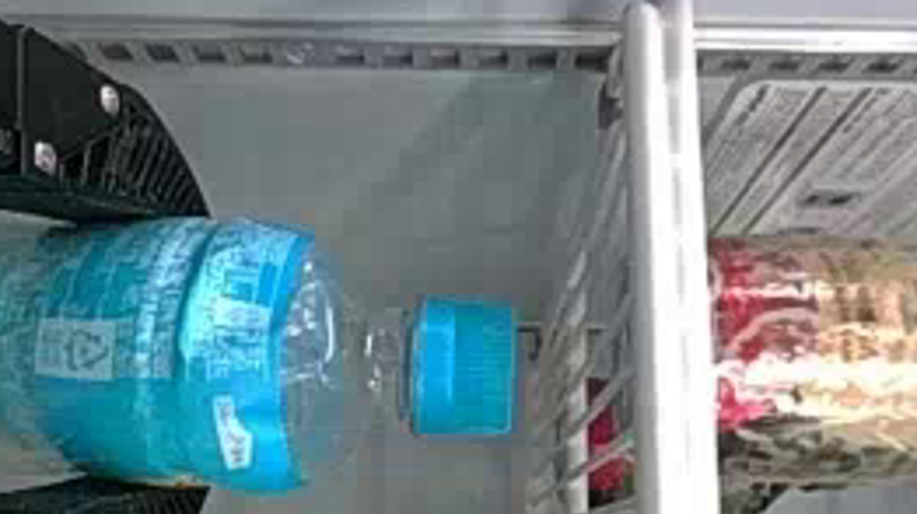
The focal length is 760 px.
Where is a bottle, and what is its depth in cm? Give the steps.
Pixel: (148, 351)
Endpoints: (160, 479), (173, 221)
Size in pixels = √((173 - 160)² + (479 - 221)²) = 258 px
True size ≈ 5.4 cm
Depth = focal length × true size / size in pixels = 760 × 5.4 / 258 = 15.9 cm
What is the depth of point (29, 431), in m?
0.16
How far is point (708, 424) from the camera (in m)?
0.14
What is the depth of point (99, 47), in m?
0.22
